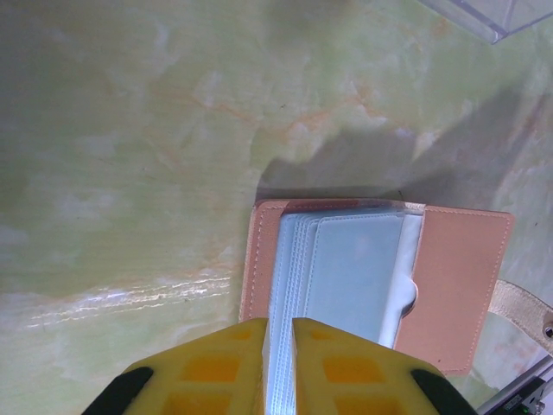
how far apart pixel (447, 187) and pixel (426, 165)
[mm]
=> 30
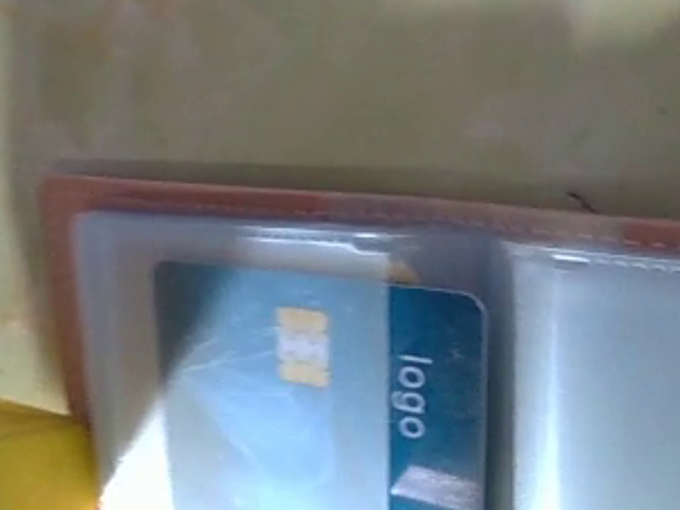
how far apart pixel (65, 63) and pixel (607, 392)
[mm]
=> 103
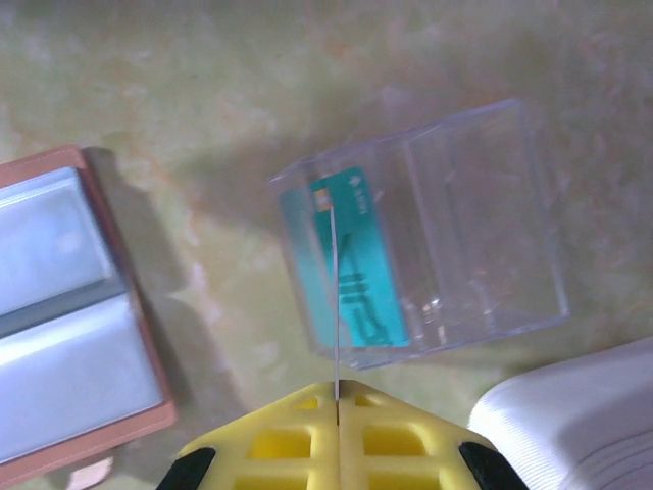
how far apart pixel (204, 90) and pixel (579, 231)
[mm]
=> 240
